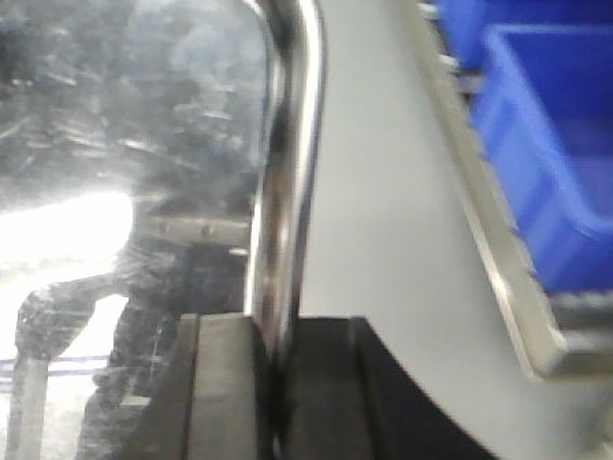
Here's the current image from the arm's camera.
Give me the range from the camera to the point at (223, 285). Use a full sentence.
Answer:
The camera's distance to the point at (223, 285) comes out to 158 mm.
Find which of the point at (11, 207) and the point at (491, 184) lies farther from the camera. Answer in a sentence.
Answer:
Depth comparison of the point at (11, 207) and the point at (491, 184): the farther is the point at (491, 184).
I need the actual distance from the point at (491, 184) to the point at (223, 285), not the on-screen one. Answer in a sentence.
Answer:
Going straight from the point at (491, 184) to the point at (223, 285) covers 846 mm.
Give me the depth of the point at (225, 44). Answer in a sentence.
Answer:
Seen from the camera, the point at (225, 44) lies at a depth of 153 mm.
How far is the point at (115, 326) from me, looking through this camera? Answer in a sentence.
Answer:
The camera is separated from the point at (115, 326) by 162 mm.
